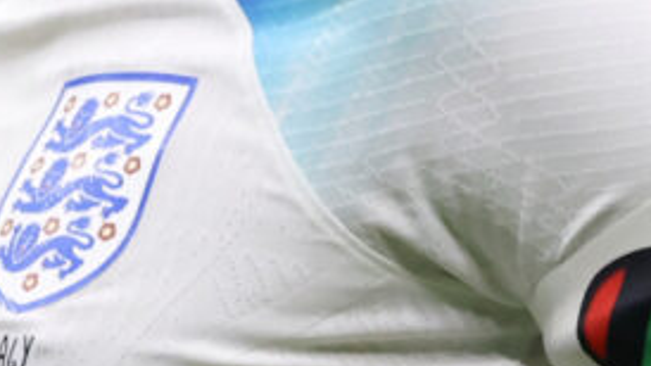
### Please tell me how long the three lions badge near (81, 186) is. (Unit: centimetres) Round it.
9 centimetres

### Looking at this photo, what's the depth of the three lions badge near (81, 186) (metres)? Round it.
1.10 metres

